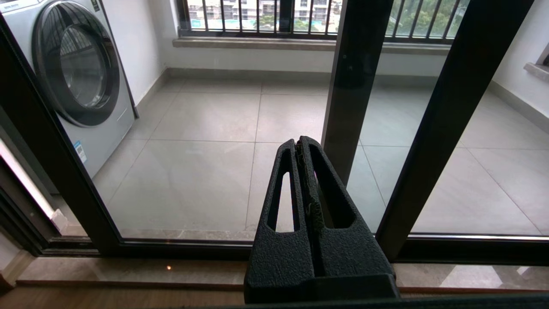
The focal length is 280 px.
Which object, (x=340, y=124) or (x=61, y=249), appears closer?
(x=340, y=124)

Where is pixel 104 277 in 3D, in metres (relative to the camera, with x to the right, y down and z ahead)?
(-0.558, 0.391, 0.877)

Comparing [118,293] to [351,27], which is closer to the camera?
[351,27]

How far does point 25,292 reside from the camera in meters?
0.838

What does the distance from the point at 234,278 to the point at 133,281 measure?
320 millimetres

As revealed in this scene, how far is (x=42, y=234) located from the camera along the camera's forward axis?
2.954 feet

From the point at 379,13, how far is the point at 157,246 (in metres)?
0.902

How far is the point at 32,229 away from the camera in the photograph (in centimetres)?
86.8

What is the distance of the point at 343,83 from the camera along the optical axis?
56.4cm

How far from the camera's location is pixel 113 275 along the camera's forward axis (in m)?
0.883

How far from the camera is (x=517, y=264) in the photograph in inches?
35.97

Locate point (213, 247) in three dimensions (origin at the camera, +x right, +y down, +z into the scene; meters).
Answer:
(-0.210, 0.305, 0.915)

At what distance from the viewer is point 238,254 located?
0.918 metres

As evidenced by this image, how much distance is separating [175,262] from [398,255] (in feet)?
2.462

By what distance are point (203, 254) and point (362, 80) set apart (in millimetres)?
739

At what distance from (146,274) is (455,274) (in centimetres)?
100.3

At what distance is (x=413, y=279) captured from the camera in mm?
880

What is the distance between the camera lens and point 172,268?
2.969 feet

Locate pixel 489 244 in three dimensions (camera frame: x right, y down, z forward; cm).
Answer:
(70.9, 29.7, 90.9)

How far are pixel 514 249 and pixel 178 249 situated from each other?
3.687ft

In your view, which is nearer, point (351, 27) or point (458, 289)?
point (351, 27)
